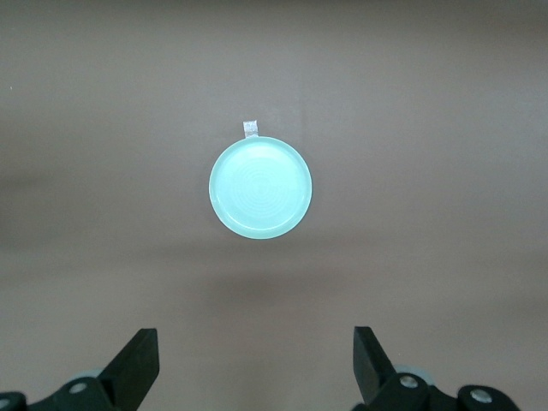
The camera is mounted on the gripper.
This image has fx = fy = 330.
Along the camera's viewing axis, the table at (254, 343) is 25.3 in out.
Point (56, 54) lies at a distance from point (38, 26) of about 2.0 in.
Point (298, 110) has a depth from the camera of 23.4 in.
